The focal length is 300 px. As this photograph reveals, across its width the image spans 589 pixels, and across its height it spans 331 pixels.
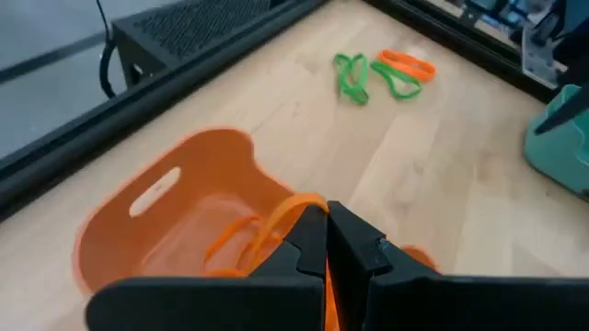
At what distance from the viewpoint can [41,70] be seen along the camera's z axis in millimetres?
1192

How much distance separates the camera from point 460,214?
10.10 inches

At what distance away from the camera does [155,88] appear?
220 millimetres

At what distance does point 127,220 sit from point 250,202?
75 millimetres

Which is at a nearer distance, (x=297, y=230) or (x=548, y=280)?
(x=548, y=280)

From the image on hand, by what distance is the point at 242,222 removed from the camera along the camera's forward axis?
7.47 inches

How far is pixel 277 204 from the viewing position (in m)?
0.187

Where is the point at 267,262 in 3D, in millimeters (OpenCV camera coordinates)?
(-6, 20, 64)

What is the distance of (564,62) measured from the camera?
41.3cm

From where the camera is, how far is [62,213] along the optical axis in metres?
0.171

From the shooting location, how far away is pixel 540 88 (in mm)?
412

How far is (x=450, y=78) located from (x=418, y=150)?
0.539 feet

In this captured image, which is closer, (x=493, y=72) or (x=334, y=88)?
(x=334, y=88)

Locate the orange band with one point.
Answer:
(296, 207)

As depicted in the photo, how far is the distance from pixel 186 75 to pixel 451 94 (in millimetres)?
309

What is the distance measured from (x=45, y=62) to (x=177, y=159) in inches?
59.67

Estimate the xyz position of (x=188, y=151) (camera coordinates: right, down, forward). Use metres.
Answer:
(-0.057, -0.009, 0.157)

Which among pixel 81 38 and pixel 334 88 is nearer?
pixel 334 88

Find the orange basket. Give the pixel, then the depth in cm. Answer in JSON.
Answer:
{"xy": [166, 211], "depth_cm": 16.5}
